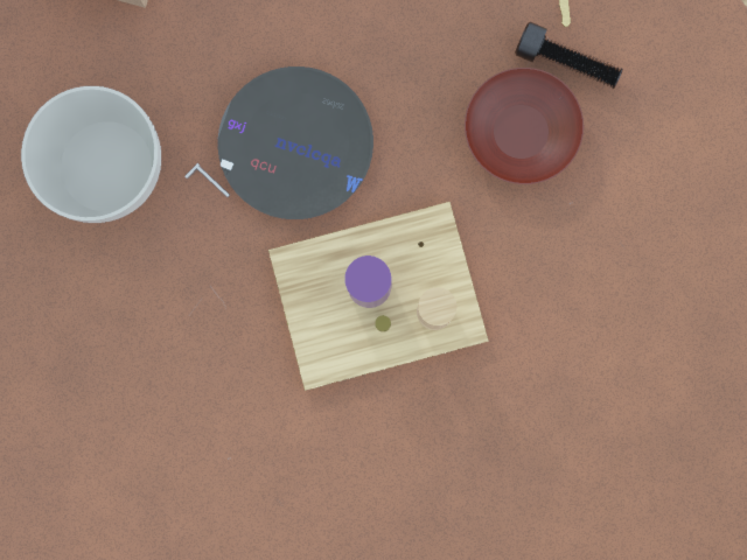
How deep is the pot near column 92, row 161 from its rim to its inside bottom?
56 mm
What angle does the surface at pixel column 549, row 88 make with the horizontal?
43 degrees
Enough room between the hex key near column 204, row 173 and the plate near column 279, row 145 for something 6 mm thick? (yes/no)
Yes
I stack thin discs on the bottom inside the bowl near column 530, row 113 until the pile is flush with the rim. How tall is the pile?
23 mm
